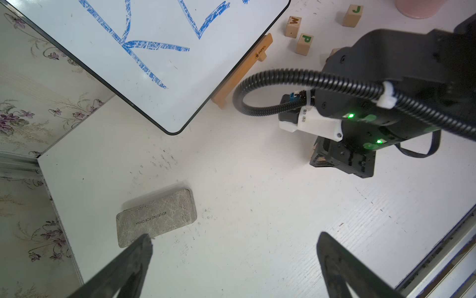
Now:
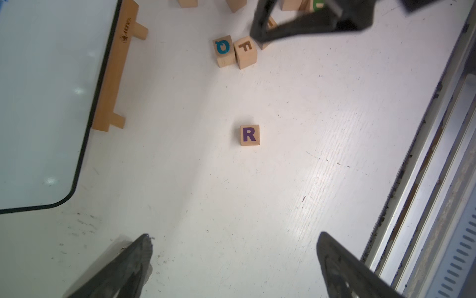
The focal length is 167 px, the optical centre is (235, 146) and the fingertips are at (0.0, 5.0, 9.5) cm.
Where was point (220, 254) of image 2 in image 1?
[254, 234]
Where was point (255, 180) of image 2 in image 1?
[305, 189]
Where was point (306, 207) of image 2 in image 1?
[341, 233]
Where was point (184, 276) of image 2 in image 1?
[218, 236]
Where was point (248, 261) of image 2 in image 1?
[275, 252]
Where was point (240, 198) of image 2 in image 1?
[287, 197]
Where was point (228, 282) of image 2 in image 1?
[251, 261]
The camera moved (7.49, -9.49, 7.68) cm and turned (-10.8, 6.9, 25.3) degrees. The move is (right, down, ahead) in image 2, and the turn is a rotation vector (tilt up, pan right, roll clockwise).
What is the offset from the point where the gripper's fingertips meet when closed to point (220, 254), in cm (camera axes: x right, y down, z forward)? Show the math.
Same point in image 1: (254, 234)
Lens distortion: small
Corrected for the turn = (254, 234) rotated by (10.8, -6.9, -25.3) degrees = (260, 186)
Shift in y = 186 - 254 = -68 px
Pixels from centre = 186 - 146 = 40 px
Depth = (focal length * move down - pixels from centre * move ahead) / shift = (167 * (-9.49) - 40 * 7.68) / (-68) = (-1584.83 - 307.2) / (-68) = -1892.03 / (-68) = 27.8 cm
Right of the camera ~ -2.4 cm
Down from the camera ~ 16.7 cm
Offset = (right, down, depth) - fingertips = (-2.4, 16.7, 27.8) - (0.0, 5.0, 9.5) = (-2.4, 11.7, 18.3) cm
Would the fingertips close on that exact spot? no
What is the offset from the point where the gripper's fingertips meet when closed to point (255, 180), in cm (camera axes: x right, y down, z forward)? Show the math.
Same point in image 1: (305, 189)
Lens distortion: small
Corrected for the turn = (305, 189) rotated by (10.8, -6.9, -25.3) degrees = (286, 129)
Shift in y = 129 - 180 = -51 px
Pixels from centre = 129 - 146 = -17 px
Depth = (focal length * move down - pixels from centre * move ahead) / shift = (167 * (-9.49) - (-17) * 7.68) / (-51) = (-1584.83 - (-130.56)) / (-51) = -1454.27 / (-51) = 28.5 cm
Right of the camera ~ 3.4 cm
Down from the camera ~ 5.3 cm
Offset = (right, down, depth) - fingertips = (3.4, 5.3, 28.5) - (0.0, 5.0, 9.5) = (3.4, 0.3, 19.0) cm
Would the fingertips close on that exact spot? no
